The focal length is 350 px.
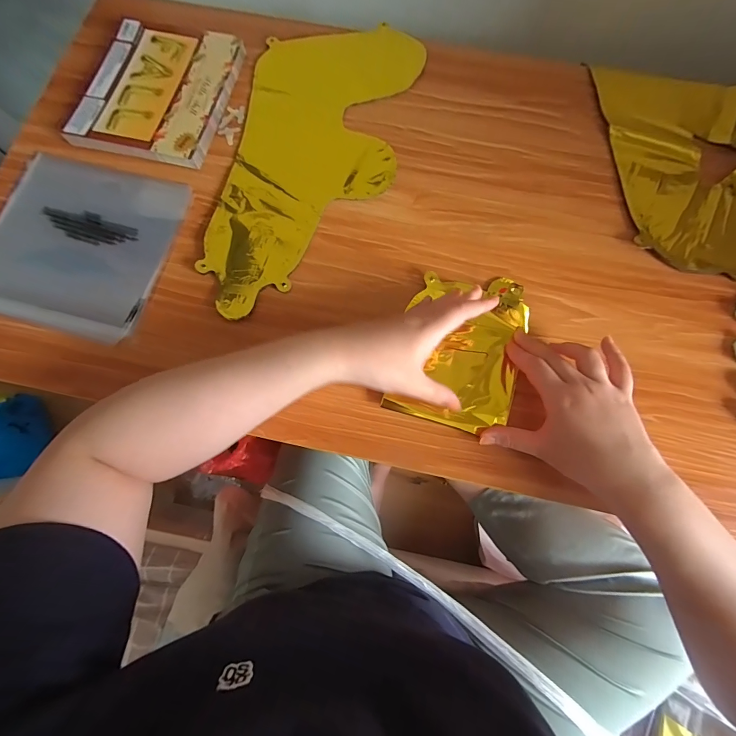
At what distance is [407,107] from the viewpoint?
43.9cm

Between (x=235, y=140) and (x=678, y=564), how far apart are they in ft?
1.987

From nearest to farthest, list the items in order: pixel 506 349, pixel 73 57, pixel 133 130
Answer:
pixel 506 349 < pixel 133 130 < pixel 73 57

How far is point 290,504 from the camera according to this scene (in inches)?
20.79

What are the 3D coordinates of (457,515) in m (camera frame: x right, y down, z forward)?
(0.240, 0.393, 0.927)

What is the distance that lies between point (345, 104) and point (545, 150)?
0.255 metres

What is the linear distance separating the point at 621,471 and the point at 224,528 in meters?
0.599

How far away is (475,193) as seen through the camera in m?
0.414

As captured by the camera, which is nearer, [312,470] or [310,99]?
[310,99]

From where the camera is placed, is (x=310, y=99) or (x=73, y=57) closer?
(x=310, y=99)

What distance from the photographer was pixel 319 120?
43.2cm

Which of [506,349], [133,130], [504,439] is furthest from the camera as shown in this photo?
[133,130]

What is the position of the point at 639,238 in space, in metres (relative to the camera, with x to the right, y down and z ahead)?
(0.307, -0.146, 0.388)

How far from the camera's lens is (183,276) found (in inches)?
15.08

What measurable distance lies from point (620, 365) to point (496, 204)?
0.748 feet

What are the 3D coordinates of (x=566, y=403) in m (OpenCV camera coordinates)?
(0.171, 0.031, 0.297)

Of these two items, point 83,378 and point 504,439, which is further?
point 83,378

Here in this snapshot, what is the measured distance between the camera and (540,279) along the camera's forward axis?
1.262ft

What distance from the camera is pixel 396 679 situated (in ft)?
0.782

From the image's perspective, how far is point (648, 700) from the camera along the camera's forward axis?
42.4cm

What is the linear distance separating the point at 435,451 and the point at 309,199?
31.7 centimetres

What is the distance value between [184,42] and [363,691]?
69.8cm

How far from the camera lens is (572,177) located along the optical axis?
1.362ft
